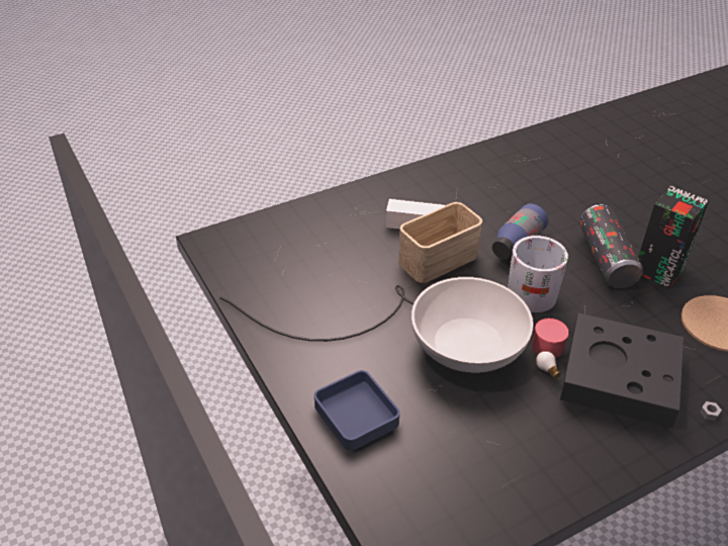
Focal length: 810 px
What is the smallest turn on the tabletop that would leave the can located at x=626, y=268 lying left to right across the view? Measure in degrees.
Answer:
85
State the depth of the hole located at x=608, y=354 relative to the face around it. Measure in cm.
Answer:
0.6
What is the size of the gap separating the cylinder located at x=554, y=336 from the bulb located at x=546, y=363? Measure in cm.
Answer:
0.5
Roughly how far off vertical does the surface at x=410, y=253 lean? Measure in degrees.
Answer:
0
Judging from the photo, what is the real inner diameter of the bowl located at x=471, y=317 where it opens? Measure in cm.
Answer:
14.7
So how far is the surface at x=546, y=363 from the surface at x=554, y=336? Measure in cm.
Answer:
4.1
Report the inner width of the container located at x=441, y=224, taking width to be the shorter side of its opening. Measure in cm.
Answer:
5.6
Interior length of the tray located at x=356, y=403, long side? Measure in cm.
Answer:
8.1
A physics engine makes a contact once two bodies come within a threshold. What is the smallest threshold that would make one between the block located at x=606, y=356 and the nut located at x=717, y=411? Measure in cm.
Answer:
3.1
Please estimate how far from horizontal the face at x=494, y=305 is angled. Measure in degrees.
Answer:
51
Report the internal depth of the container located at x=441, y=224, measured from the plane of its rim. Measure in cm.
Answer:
6.2
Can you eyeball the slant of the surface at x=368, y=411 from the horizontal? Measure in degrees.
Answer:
0
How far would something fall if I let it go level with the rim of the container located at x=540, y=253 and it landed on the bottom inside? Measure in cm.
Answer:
7.5
